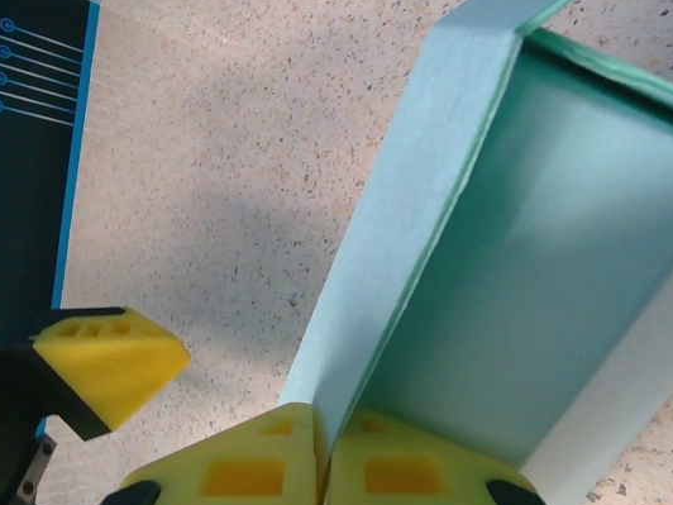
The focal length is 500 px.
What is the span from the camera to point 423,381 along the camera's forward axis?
0.094 meters

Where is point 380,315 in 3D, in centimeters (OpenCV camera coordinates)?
(0.6, 0.9, 7.3)

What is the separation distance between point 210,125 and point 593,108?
13.45 inches

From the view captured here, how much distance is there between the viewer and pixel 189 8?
17.11 inches

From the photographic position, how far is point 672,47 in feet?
0.541

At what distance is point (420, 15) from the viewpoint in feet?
0.795

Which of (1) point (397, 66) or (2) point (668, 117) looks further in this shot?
(1) point (397, 66)

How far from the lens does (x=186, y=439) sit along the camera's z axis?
35.3 cm

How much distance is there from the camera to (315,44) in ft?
0.981

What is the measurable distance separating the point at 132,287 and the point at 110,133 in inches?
8.01

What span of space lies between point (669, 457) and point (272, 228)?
22.3cm

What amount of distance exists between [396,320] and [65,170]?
743 millimetres

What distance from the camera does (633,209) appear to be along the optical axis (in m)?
0.084

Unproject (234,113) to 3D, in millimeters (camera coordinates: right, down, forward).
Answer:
(-75, -102, 358)

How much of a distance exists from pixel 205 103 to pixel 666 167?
0.365 m

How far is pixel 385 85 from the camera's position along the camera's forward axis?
254 millimetres

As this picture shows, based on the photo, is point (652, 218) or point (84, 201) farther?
point (84, 201)

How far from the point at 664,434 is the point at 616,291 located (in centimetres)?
9.6

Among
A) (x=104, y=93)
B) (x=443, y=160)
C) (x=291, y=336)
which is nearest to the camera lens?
(x=443, y=160)

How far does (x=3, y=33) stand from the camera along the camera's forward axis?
0.632 m

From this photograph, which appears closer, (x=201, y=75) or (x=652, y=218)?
(x=652, y=218)

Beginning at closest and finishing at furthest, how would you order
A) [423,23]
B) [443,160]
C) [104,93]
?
[443,160]
[423,23]
[104,93]

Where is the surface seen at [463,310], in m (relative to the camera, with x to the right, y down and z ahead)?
(0.023, 0.010, 0.089)
